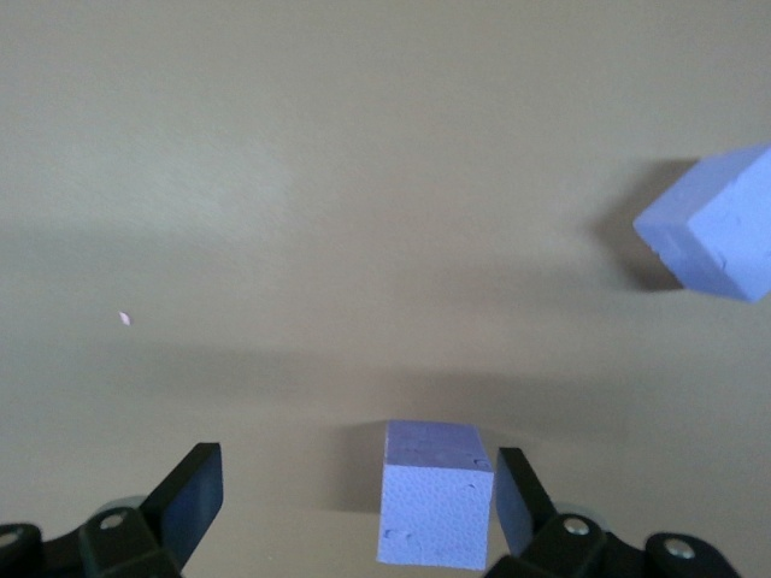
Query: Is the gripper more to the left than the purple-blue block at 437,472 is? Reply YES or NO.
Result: YES.
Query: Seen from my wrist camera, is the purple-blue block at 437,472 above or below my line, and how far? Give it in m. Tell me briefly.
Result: Approximately 0.043 m down.
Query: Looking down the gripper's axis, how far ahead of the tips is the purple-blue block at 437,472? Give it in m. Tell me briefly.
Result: That'd be 0.086 m.
